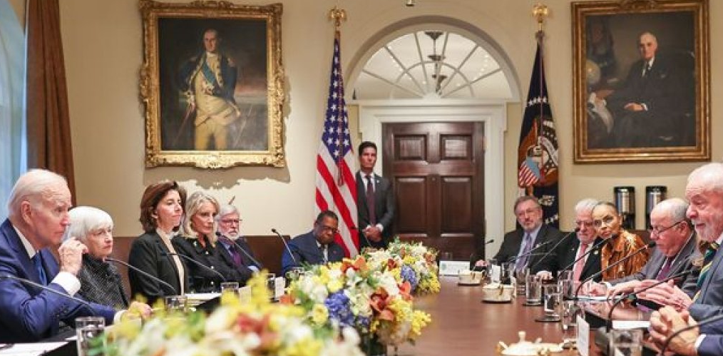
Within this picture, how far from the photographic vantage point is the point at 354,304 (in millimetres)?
2504

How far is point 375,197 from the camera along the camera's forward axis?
8.26m

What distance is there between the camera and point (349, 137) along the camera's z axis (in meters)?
8.35

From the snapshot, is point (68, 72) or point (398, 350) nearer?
point (398, 350)

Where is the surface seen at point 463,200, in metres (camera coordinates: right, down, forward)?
(1.06, 0.23, 9.68)

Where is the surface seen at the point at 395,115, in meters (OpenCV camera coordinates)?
(0.35, -0.64, 9.57)

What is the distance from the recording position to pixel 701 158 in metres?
8.03

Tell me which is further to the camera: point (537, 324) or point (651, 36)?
point (651, 36)

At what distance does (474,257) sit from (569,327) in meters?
6.85

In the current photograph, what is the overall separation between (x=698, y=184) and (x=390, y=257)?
1527 mm

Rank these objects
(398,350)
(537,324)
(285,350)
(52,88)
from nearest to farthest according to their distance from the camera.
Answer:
1. (285,350)
2. (398,350)
3. (537,324)
4. (52,88)

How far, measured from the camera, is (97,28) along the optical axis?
8289 mm

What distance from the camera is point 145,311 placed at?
3.31 meters

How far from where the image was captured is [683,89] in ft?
26.3

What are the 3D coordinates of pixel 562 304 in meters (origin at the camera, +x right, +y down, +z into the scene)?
(0.68, 0.43, 3.18)

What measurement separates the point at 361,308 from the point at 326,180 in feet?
18.6

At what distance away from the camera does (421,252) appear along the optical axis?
5.17 m

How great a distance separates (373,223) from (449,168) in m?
1.73

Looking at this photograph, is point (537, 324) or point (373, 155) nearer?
point (537, 324)

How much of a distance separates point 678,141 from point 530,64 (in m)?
1.45

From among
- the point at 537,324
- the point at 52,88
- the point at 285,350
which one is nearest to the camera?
the point at 285,350

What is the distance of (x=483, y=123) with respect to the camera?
9509 millimetres

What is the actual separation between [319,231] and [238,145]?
1601 millimetres
